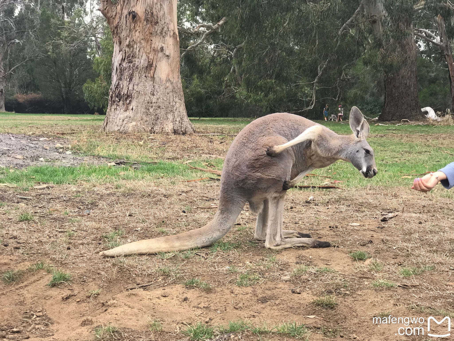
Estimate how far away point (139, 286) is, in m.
2.760
